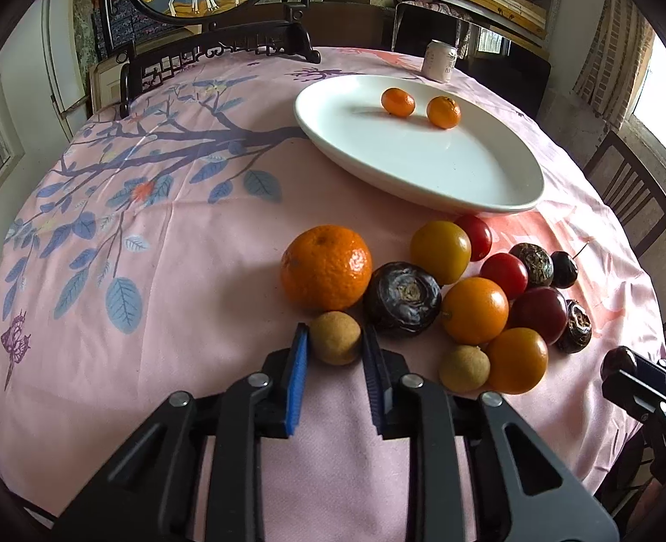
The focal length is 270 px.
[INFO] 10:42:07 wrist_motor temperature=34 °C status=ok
### distance camera the spot at pixel (457, 376)
Around 10.7 centimetres.

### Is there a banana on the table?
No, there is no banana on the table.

### Where along the depth axis is the spot at pixel (411, 74), counting from the camera?
Around 40.0 centimetres.

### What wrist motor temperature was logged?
34 °C

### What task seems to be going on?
Picking up fruit, probably to put on the plate.

### What distance separates the big orange mandarin at (326, 266) from the camera?
Around 11.3 centimetres.

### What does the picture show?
A black robot gripper reaches toward assorted small fruits on a table with a pink patterned cloth, with a white plate behind them.

### quick check: the small tan longan at (334, 344) or the spot at pixel (467, 111) closer to cam?
The small tan longan at (334, 344).

